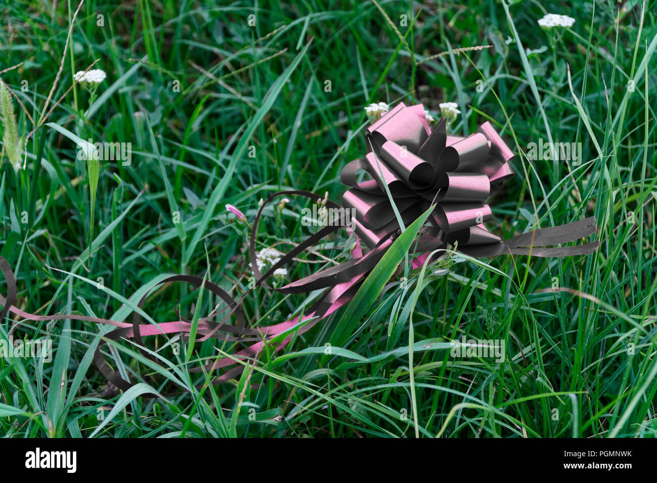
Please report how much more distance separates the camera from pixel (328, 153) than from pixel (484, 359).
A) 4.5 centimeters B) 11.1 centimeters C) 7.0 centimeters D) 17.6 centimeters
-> D)
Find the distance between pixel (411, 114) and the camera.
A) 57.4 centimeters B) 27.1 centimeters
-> A)
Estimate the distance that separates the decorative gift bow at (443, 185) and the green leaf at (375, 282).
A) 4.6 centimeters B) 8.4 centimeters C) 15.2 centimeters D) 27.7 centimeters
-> B)
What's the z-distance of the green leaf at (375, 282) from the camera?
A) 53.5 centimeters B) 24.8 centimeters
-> A)
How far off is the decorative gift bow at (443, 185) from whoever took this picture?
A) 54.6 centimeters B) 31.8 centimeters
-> A)
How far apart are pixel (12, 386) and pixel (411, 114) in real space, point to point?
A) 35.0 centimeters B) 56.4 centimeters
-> A)
